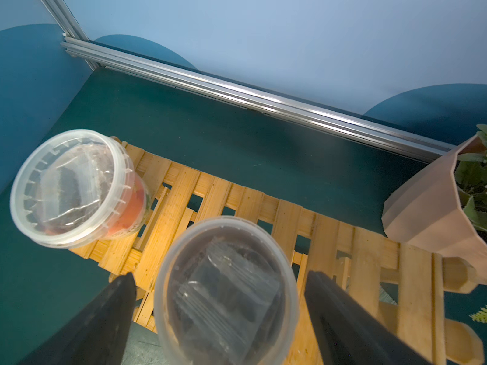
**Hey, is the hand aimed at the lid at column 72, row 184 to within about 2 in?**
Nope.

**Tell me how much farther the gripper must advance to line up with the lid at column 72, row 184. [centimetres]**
4.4 cm.

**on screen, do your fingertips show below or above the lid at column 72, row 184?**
Below.

